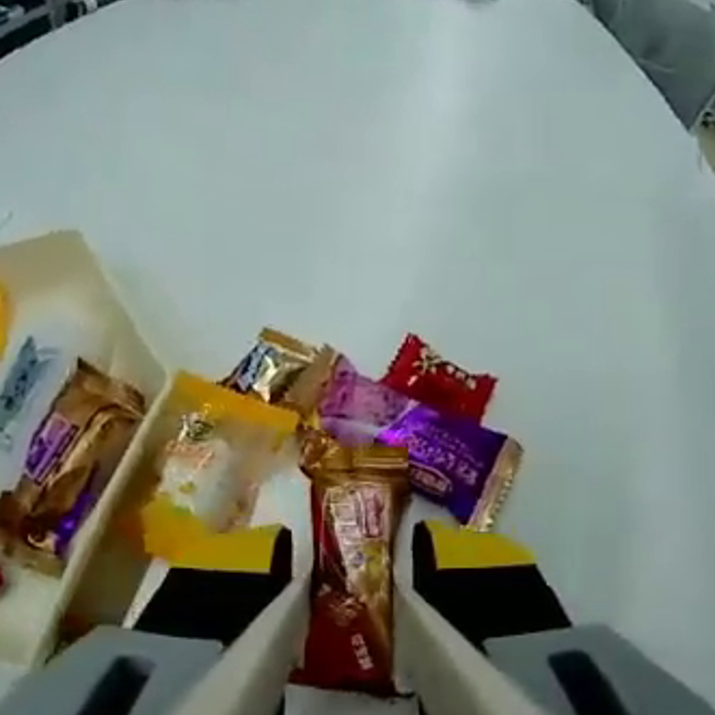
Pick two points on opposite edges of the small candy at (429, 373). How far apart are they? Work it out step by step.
Actual size ≈ 4.2 cm
Endpoints: (395, 357), (486, 402)
Apparent size = √((486 - 395)² + (402 - 357)²) = 102 px
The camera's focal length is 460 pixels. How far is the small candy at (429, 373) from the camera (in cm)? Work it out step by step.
Depth = focal length · actual size / apparent size = 460 · 4.2 / 102 = 18.9 cm
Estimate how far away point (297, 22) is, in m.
0.542
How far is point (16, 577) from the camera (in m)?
0.117
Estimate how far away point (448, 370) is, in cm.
17.8
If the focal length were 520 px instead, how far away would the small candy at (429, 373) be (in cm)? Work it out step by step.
Depth = focal length · actual size / apparent size = 520 · 4.2 / 102 = 21.4 cm
